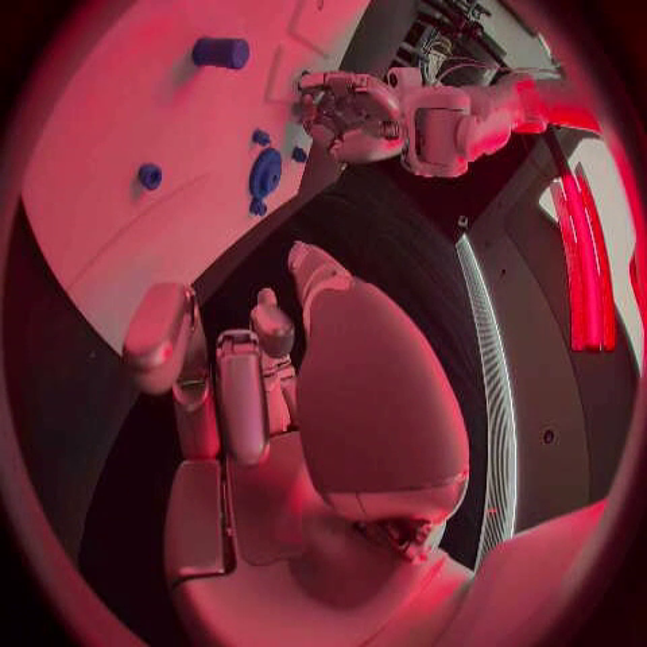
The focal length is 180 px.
<question>Where along the depth axis is the spot at pixel <290, 174>, counting from the camera?
A. 21.4 inches B. 6.2 inches C. 3.3 inches D. 11.5 inches</question>
<answer>D.</answer>
<question>Need depth of the spot at pixel <225, 148> from the camera.
A. 10.0 inches B. 5.2 inches</question>
<answer>B.</answer>
<question>Could you tell me how far apart the spot at pixel <237, 171> and the spot at pixel <190, 214> really are?
A. 2.0 inches B. 2.8 inches</question>
<answer>B.</answer>
<question>Would you say the spot at pixel <190, 214> or the spot at pixel <231, 259> is farther from the camera?
A. the spot at pixel <190, 214> B. the spot at pixel <231, 259></question>
<answer>B.</answer>
<question>Depth to the spot at pixel <271, 183>, please.
A. 8.7 inches B. 2.9 inches C. 5.0 inches</question>
<answer>A.</answer>
<question>Estimate how far from the lens the spot at pixel <237, 171> is.
A. 4.5 inches B. 3.1 inches C. 6.7 inches</question>
<answer>C.</answer>
<question>What's the depth to the spot at pixel <196, 217>?
A. 12.2 inches B. 2.8 inches C. 5.8 inches D. 1.3 inches</question>
<answer>C.</answer>
